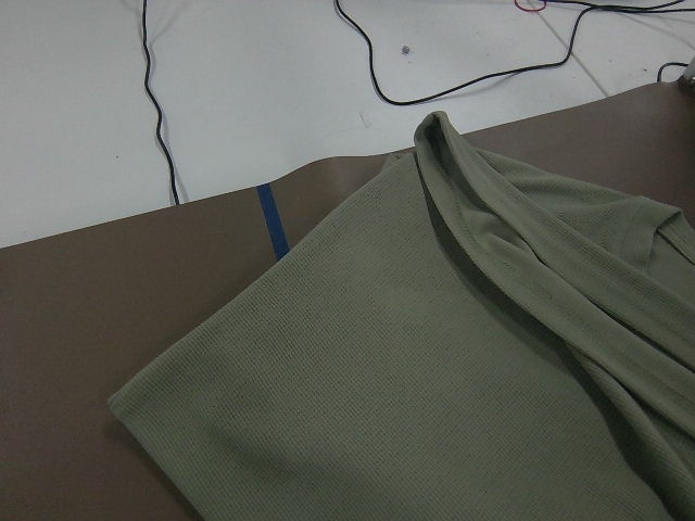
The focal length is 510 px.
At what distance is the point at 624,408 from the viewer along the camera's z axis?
0.293 metres

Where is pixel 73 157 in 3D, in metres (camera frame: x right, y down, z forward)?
(-0.289, -0.111, 0.531)

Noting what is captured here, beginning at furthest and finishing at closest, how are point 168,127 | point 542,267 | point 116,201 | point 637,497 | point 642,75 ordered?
point 642,75 > point 168,127 > point 116,201 > point 542,267 > point 637,497

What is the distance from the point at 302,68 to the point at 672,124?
1.285 feet

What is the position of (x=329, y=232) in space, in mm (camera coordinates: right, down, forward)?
(-13, -22, 355)

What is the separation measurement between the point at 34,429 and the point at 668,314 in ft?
1.300

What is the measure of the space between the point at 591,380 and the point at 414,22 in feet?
1.686

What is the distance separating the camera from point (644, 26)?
639 millimetres

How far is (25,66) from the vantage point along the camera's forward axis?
60.6cm

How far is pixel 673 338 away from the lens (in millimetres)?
317

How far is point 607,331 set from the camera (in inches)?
12.55

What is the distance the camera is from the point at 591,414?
293 mm

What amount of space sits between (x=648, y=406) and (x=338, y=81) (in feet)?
1.505

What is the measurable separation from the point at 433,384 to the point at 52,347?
0.239m

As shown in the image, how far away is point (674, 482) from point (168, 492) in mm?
276

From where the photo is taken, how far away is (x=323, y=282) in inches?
13.29

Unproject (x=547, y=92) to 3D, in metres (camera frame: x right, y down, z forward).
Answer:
(0.230, -0.196, 0.581)

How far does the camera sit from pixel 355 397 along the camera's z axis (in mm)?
300

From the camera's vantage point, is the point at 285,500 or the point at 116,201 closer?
the point at 285,500

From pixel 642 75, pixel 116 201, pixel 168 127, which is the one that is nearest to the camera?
pixel 116 201

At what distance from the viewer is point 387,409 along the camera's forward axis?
0.296 metres

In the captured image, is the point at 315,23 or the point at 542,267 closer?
the point at 542,267

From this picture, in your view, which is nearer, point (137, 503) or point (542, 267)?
point (137, 503)
